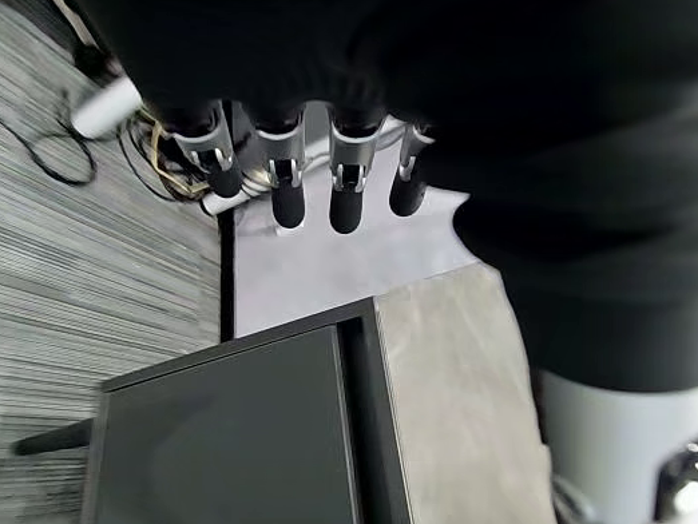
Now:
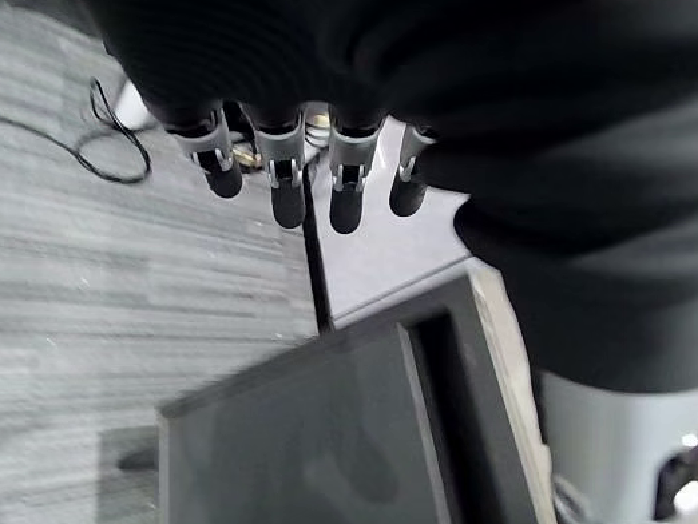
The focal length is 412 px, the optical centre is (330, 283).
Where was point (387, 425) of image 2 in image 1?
[315, 387]
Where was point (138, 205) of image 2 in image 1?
[76, 206]
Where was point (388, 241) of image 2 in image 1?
[299, 283]
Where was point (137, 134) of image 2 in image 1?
[87, 143]
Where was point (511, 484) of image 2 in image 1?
[388, 415]
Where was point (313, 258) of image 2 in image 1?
[226, 288]
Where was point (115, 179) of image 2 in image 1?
[60, 178]
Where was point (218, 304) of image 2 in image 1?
[134, 312]
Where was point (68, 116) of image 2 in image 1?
[27, 111]
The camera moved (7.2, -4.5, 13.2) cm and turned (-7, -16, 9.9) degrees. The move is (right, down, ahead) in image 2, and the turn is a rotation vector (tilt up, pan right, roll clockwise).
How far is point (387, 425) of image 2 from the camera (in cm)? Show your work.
In image 1: (315, 387)
Lens distortion: small
With the camera's turn undone = (315, 387) rotated by (7, 16, -9.9) degrees = (445, 328)
Shift in y = 328 - 425 = -97 px
Pixels from centre = 328 - 283 = 45 px
Depth = (focal length · move down - pixels from centre · move ahead) / shift = (412 · (-4.5) - 45 · 13.2) / (-97) = (-1854 - 594) / (-97) = -2448 / (-97) = 25.2 cm
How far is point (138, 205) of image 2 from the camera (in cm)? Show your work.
In image 1: (76, 206)
Lens distortion: small
With the camera's turn undone = (76, 206) rotated by (7, 16, -9.9) degrees = (198, 197)
Shift in x = 198 - 138 = 60 px
Pixels from centre = 198 - 330 = -132 px
Depth = (focal length · move right - pixels from centre · move ahead) / shift = (412 · 7.2 - (-132) · 13.2) / 60 = (2966.4 - (-1742.4)) / 60 = 4708.8 / 60 = 78.5 cm
